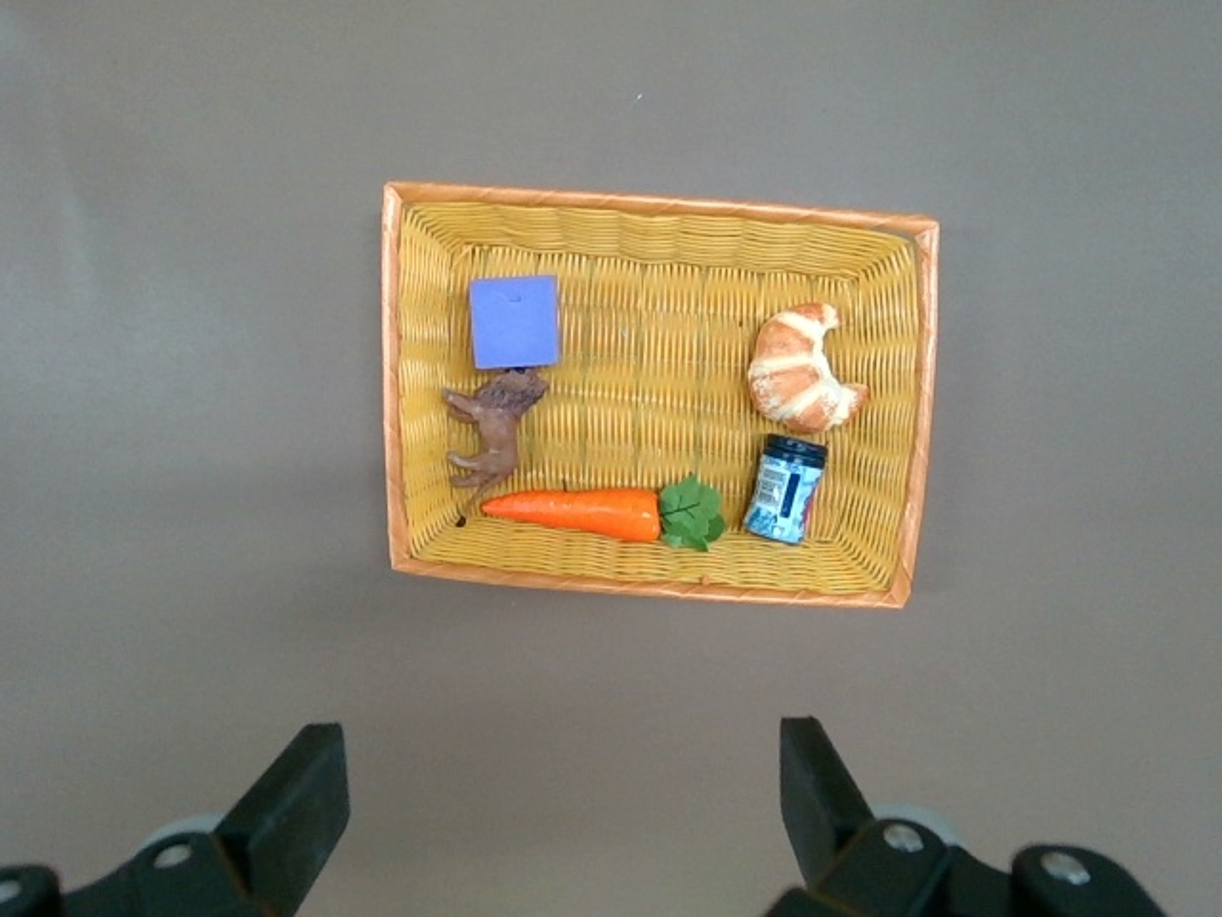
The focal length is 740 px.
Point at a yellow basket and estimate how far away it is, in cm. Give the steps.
Position in the image: (673, 281)
Endpoints: (384, 380), (929, 413)
Size in pixels = sqrt((929 - 384)**2 + (413 - 380)**2) = 546 px
Actual size ~ 39.0 cm
Distance from the camera = focal length * actual size / size in pixels = 740 * 39.0 / 546 = 52.9 cm
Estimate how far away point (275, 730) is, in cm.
61.7
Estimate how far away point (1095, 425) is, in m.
0.577
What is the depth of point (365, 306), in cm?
57.8
